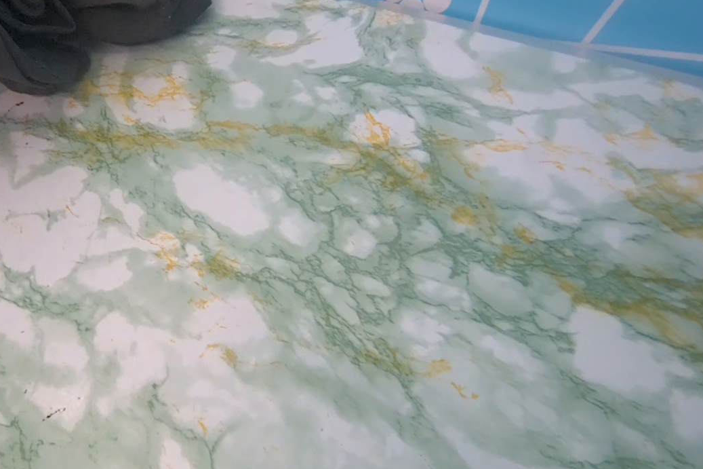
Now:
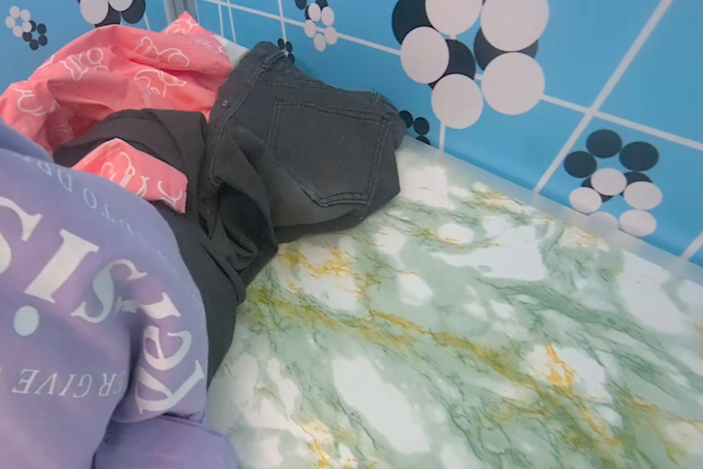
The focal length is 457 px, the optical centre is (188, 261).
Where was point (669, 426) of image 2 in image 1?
[466, 151]
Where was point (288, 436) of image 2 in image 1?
[136, 252]
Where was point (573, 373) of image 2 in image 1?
[389, 129]
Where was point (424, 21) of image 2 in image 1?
out of view
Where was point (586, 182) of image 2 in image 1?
out of view
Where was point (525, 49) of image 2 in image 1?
out of view
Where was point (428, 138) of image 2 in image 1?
out of view
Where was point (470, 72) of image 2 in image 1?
out of view
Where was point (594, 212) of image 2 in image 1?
out of view
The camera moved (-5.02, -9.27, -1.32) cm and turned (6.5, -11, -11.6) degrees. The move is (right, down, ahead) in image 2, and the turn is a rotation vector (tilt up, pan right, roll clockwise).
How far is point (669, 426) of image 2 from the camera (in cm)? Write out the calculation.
In image 1: (466, 151)
Lens distortion: small, but non-square pixels can throw off triangulation
Depth by eye ≈ 29.5 cm
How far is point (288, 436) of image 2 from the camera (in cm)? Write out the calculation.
In image 1: (136, 252)
Lens distortion: small, but non-square pixels can throw off triangulation
Depth by eye ≈ 34.0 cm
